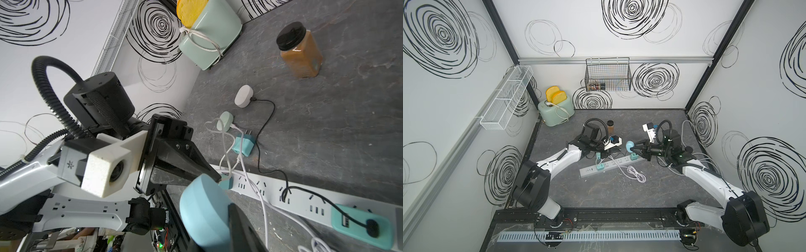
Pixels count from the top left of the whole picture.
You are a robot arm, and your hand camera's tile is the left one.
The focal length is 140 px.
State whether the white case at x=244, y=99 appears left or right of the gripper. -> right
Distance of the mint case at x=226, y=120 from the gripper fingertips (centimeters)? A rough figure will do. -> about 35 cm
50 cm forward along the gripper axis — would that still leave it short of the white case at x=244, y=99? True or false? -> false
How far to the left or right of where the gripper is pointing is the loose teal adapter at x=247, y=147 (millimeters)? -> right 110 mm
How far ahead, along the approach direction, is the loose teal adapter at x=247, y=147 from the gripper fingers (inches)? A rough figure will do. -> about 9 in
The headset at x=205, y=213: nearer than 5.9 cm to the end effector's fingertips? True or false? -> true
